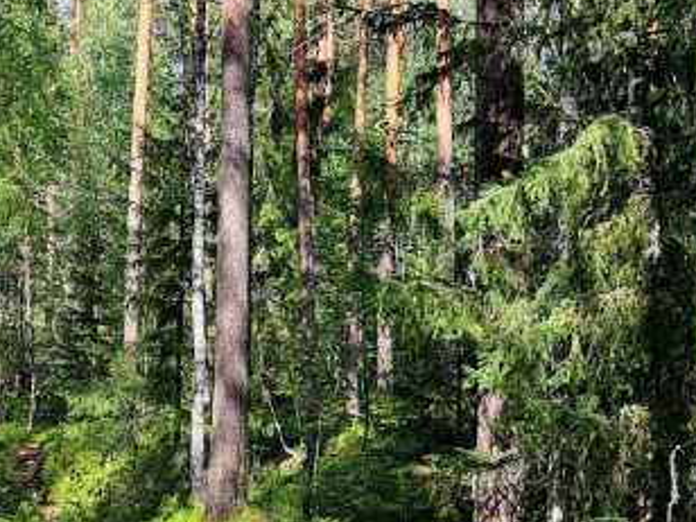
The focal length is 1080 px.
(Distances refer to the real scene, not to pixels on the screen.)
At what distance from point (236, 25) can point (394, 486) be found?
6.89 metres

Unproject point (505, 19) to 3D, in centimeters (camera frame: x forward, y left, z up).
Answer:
(1090, -141, 225)

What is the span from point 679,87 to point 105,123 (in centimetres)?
2816

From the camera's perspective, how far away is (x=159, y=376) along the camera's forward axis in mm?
21807

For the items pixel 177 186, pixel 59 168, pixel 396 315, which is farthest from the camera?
pixel 59 168

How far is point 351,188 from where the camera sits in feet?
86.0

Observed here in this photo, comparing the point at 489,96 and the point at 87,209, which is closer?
the point at 489,96

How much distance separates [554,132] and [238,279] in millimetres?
5409

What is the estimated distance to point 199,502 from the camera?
15265 millimetres

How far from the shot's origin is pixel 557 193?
939 cm

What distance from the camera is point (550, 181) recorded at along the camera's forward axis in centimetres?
917

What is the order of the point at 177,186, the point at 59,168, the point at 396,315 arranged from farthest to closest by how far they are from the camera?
the point at 59,168 > the point at 177,186 > the point at 396,315

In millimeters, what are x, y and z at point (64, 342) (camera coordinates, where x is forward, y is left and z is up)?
(29205, 7977, -2255)

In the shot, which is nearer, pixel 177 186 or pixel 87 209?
pixel 177 186

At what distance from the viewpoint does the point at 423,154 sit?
1538 inches

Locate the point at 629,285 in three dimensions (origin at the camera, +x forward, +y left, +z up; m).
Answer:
(9.34, -2.25, -0.24)

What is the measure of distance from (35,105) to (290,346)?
24.7 ft

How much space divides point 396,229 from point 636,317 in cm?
1368

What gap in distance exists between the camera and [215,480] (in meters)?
14.6

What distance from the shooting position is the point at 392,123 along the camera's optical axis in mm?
21914

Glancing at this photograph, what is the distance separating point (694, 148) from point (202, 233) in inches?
347

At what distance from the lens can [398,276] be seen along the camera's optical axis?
1007 centimetres
